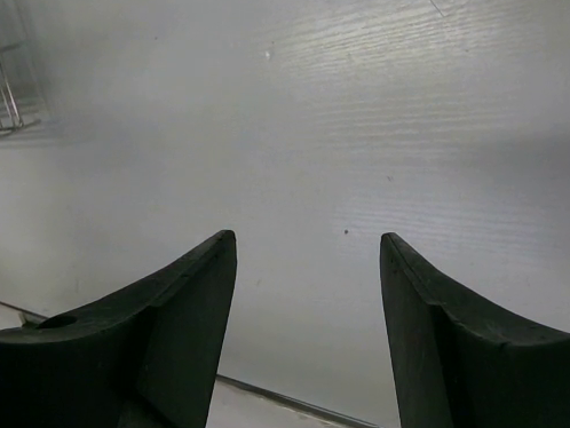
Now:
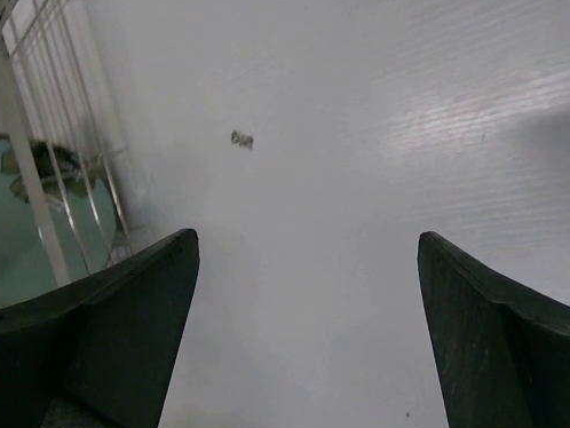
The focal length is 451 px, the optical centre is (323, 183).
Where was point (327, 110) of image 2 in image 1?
out of view
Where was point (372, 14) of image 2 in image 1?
out of view
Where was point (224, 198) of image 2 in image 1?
out of view
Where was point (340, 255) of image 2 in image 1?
[287, 44]
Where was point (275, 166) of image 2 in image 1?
out of view
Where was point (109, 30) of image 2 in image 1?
out of view
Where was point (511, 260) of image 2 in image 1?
[501, 21]
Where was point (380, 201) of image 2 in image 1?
out of view
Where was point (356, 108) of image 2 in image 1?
out of view
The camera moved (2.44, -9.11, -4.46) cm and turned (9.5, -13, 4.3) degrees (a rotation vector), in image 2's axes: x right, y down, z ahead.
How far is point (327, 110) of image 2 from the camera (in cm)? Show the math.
In image 1: out of view, so can't triangulate
Depth by eye ≈ 30.2 cm
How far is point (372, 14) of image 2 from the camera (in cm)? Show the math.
In image 1: out of view, so can't triangulate
Depth by eye ≈ 26.2 cm
